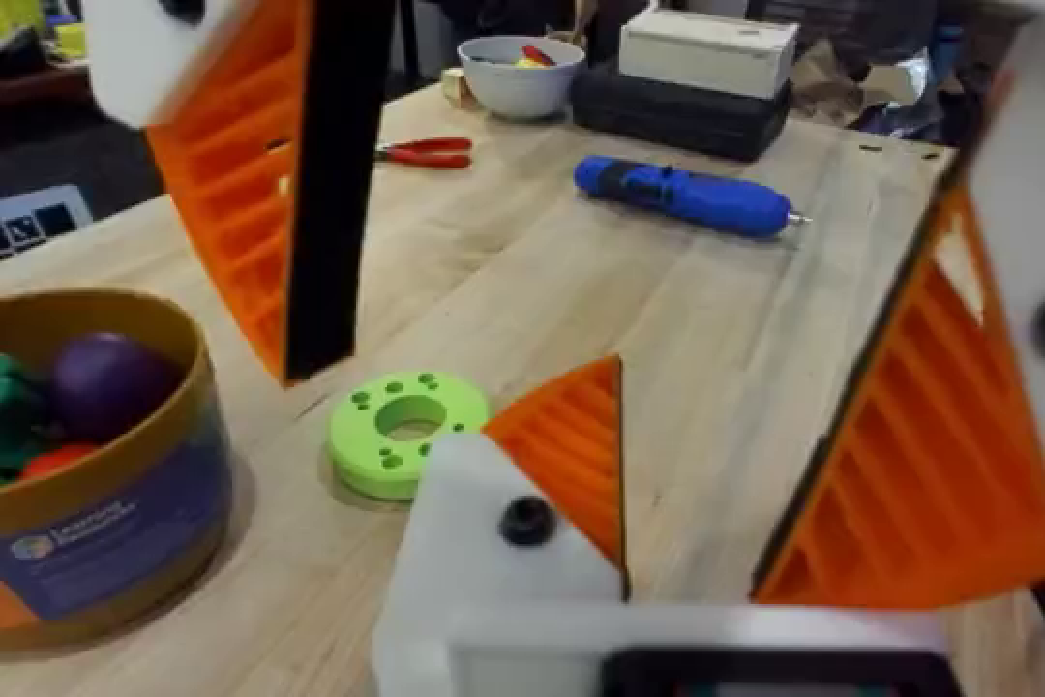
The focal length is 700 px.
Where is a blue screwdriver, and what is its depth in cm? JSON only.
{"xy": [678, 194], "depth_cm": 63.4}
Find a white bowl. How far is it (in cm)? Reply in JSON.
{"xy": [519, 76], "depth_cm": 80.1}
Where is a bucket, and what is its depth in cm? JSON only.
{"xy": [97, 486], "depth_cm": 25.2}
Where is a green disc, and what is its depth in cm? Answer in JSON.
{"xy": [409, 430], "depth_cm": 40.4}
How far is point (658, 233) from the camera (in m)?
0.630
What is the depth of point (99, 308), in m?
0.332
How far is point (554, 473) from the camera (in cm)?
13.4
